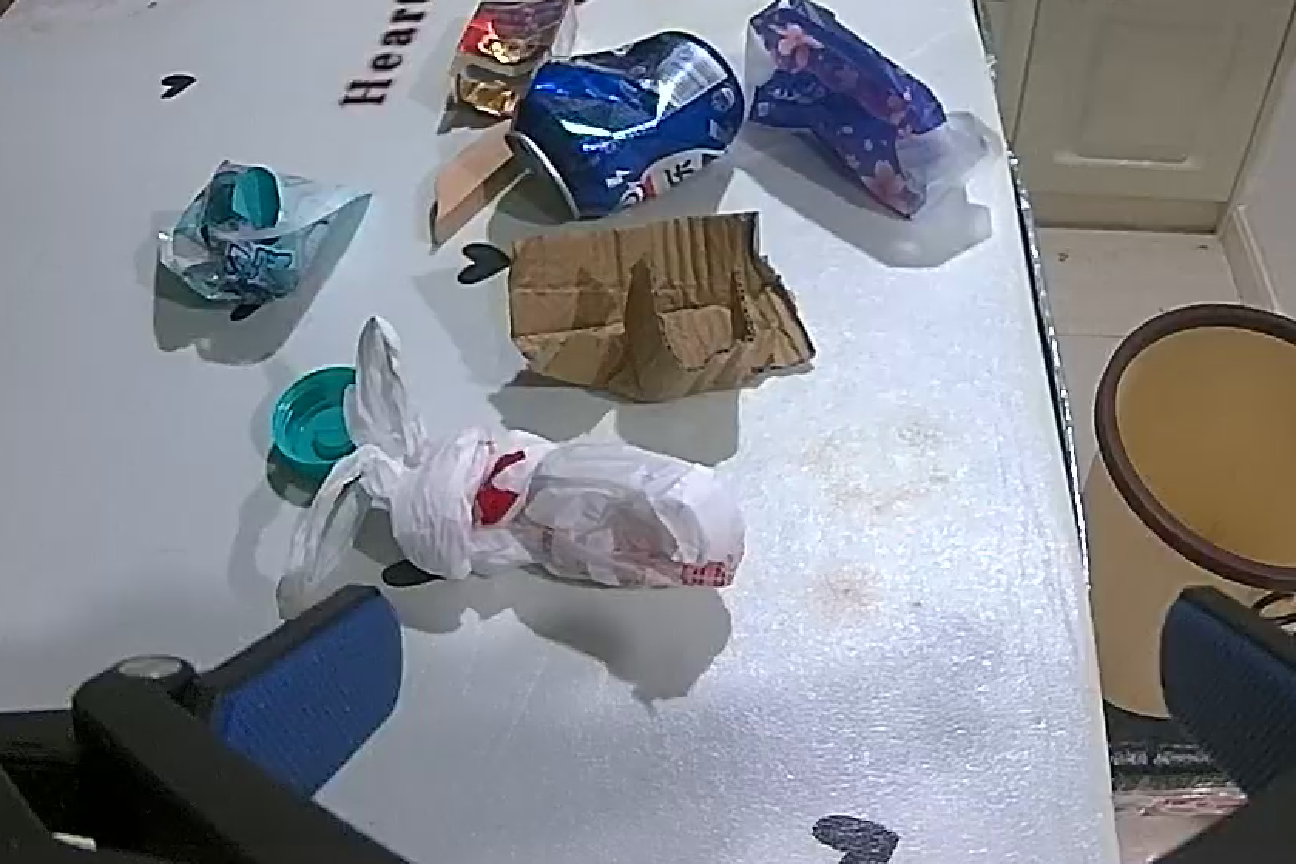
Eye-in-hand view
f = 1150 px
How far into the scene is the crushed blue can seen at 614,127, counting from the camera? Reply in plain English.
Looking through the camera, the crushed blue can seen at 614,127 is about 51.2 cm away.

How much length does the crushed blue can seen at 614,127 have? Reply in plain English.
The overall length of the crushed blue can seen at 614,127 works out to 11.1 cm.

